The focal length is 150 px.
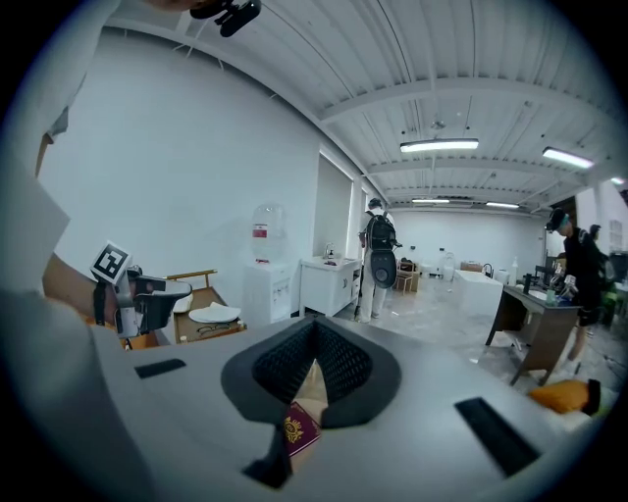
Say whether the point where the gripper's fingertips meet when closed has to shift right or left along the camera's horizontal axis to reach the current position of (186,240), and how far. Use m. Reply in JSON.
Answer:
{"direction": "left", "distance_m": 0.992}

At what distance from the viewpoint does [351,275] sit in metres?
2.08

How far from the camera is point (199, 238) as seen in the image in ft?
3.24

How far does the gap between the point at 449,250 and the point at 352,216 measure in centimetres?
364.6

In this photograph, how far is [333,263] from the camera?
1753 millimetres

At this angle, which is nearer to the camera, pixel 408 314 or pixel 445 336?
pixel 445 336

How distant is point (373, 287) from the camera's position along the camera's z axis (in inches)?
69.35

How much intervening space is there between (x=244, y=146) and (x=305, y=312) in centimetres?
210.2

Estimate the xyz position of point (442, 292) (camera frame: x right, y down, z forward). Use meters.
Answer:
(2.994, 1.156, 2.964)

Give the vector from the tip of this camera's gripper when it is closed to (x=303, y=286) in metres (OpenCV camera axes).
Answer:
(-0.198, 0.481, 1.778)

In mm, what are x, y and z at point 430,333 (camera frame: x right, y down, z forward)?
(1399, 1120, 1469)

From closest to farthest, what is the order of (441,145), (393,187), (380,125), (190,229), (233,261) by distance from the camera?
(190,229)
(233,261)
(441,145)
(380,125)
(393,187)

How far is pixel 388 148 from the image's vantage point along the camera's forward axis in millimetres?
2483

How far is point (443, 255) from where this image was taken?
4.15 metres

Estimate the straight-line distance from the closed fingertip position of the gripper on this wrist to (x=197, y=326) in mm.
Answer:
727

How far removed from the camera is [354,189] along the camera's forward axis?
3.49m

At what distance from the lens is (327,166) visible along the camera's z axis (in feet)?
8.36

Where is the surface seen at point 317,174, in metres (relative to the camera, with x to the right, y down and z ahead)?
(-0.032, -1.072, 2.109)

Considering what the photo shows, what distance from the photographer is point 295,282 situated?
6.112ft

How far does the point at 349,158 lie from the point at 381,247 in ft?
7.42

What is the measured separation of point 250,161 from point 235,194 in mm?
380

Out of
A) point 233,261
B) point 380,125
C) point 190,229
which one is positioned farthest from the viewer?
point 380,125

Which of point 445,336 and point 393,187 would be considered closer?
point 445,336

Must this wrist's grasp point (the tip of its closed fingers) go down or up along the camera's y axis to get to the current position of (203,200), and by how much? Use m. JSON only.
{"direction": "up", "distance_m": 0.410}

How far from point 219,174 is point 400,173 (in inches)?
151.50

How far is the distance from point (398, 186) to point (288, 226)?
4.09m

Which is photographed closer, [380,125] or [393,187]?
[380,125]
